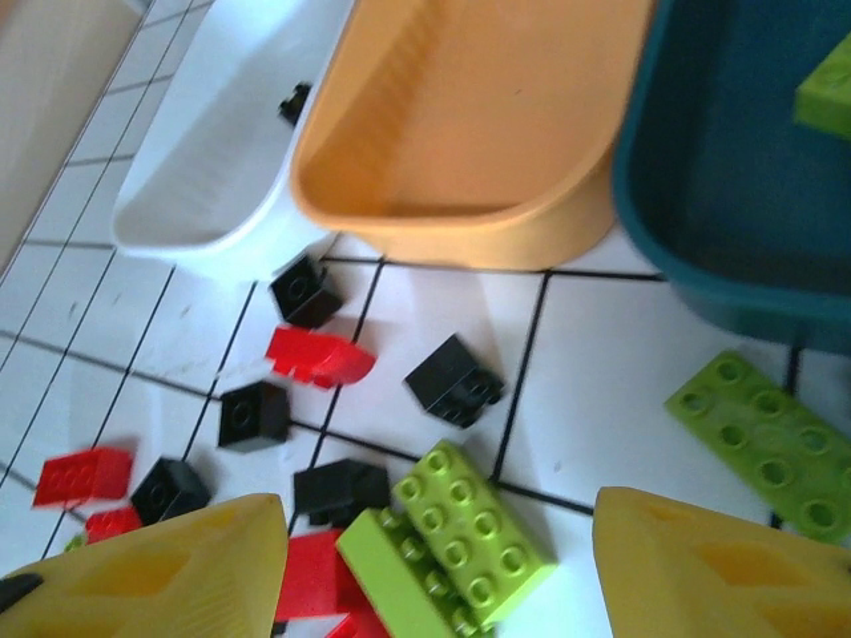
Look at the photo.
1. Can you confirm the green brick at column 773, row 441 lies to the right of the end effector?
yes
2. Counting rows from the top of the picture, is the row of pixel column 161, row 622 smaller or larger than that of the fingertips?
The row number is larger for pixel column 161, row 622.
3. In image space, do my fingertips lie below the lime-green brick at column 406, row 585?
No.
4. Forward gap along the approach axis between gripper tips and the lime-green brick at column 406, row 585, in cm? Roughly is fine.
6 cm forward.
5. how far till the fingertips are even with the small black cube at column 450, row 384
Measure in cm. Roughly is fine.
Approximately 11 cm.
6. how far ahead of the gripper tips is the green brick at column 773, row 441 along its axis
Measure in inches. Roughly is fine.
About 3 in along the axis.
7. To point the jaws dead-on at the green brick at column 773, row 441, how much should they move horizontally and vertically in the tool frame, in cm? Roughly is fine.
Move the gripper 11 cm right and 4 cm down.
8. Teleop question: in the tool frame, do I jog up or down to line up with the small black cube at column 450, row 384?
Move down.
